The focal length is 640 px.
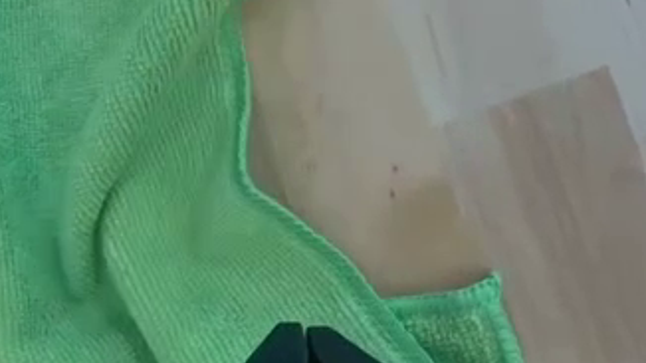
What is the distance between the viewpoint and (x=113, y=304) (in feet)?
0.64

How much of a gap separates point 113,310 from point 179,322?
2.9cm

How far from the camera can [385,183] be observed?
0.575 feet

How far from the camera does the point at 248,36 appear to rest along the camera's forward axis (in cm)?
18.5

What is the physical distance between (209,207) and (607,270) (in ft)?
0.35

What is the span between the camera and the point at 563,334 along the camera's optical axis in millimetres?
164

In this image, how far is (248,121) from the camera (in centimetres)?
18.6

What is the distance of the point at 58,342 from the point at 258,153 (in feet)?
0.28

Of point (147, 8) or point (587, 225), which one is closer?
point (587, 225)

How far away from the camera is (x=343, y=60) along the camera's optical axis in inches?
7.03

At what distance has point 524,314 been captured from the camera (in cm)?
16.7

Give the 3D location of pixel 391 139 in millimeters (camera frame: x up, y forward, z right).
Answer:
(11, 175, 17)

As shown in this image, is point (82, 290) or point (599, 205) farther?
point (82, 290)

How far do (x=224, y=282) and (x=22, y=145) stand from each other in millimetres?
81

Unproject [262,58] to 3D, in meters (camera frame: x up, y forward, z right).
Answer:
(0.034, 0.184, -0.018)

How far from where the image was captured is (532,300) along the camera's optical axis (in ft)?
0.55

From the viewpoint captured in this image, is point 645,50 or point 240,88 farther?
point 240,88

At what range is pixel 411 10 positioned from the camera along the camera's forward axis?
174mm

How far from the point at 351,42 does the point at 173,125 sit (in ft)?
0.19

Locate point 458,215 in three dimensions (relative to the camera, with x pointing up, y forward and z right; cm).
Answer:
(-0.9, 17.1, 3.4)
